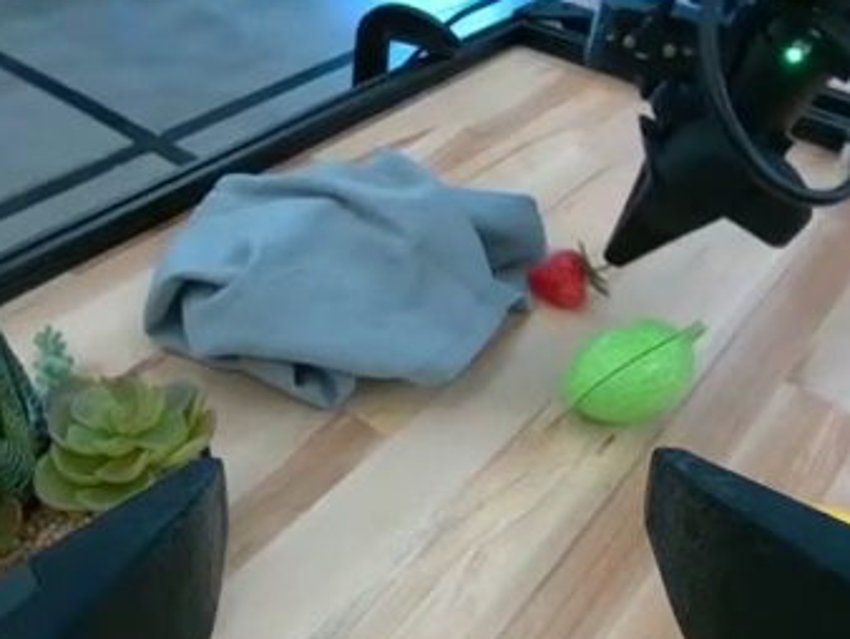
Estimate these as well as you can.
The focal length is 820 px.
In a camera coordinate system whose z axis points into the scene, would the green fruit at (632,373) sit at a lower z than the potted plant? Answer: No.
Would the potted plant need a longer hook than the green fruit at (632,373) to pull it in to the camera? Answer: No.
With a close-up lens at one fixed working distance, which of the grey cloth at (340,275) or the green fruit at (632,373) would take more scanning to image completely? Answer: The grey cloth.
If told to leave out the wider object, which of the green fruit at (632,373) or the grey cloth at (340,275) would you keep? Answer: The green fruit.
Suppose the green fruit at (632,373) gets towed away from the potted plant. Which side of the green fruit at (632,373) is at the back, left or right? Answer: Left.
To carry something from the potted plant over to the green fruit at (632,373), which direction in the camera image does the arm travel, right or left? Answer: Right.
